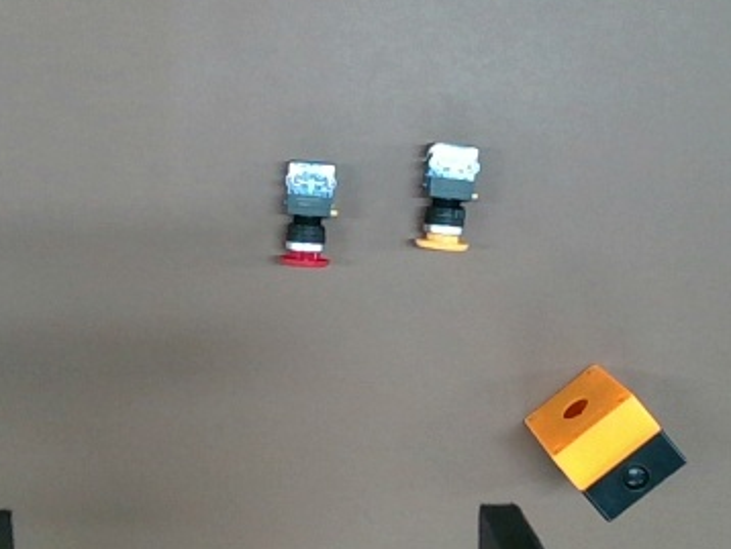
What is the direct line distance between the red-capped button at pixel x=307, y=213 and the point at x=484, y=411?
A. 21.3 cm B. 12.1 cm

A

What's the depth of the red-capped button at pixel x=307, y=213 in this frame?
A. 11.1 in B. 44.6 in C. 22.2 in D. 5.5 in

C

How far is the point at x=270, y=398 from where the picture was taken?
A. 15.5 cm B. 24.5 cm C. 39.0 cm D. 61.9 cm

D

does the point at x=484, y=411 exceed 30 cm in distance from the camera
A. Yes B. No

A

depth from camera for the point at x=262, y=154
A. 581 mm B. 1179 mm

A

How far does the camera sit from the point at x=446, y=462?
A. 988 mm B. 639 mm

B

